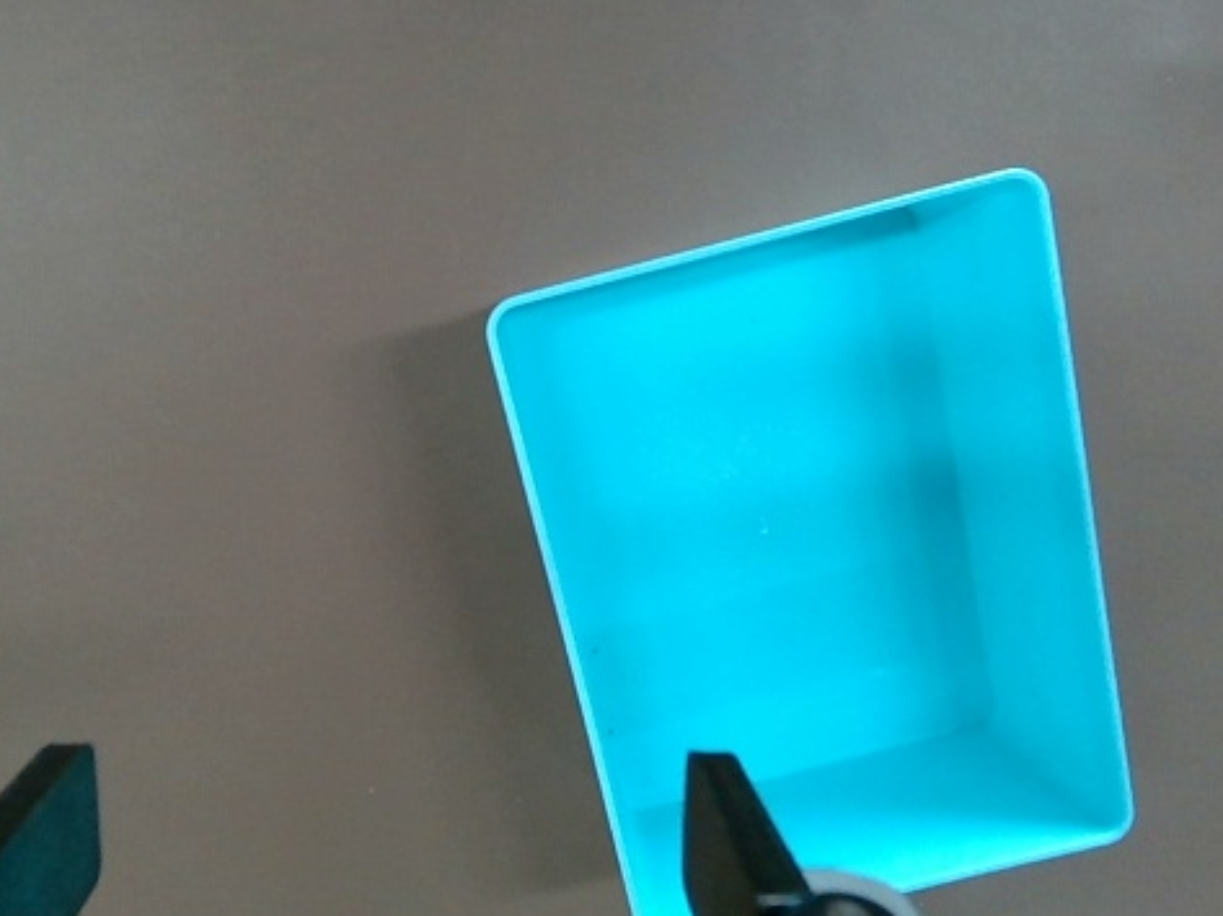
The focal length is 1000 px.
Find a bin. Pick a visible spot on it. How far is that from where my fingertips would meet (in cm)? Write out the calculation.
Where the fingertips would meet: at (400, 775), depth ≈ 16.4 cm
Bin: at (810, 536), depth ≈ 53.9 cm
Forward = object depth − fingertip depth = 53.9 − 16.4 = 37.5 cm
Right of the fingertips ≈ 19.6 cm
Down from the fingertips ≈ 0.8 cm
Straight-line distance = √(forward² + right² + down²) = √(37.5² + 19.6² + 0.8²) = 42.3 cm
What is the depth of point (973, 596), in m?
0.546
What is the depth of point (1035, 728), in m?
0.514
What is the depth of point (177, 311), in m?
0.508
